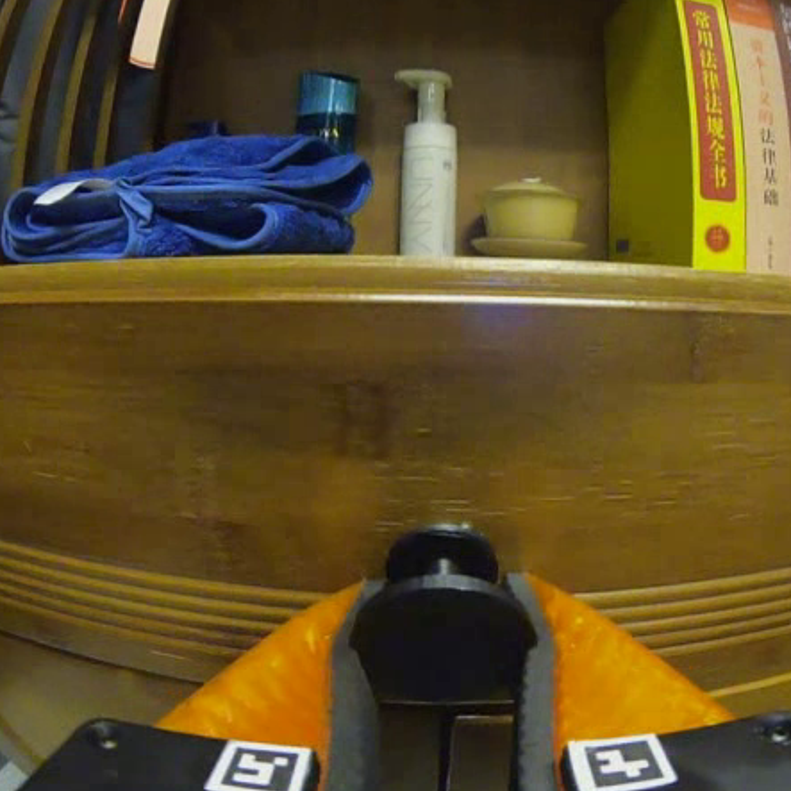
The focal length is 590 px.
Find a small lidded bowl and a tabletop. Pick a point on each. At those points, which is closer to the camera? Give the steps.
Small lidded bowl: pixel (529, 216), depth: about 44.8 cm
Tabletop: pixel (432, 277), depth: about 13.7 cm
Depths: 13.7 < 44.8
Answer: tabletop
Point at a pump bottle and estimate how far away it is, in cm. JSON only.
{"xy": [427, 166], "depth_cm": 48.4}
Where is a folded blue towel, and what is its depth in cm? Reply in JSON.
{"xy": [190, 199], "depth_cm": 24.2}
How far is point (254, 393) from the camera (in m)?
0.139
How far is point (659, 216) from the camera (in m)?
0.399
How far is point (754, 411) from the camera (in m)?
0.145
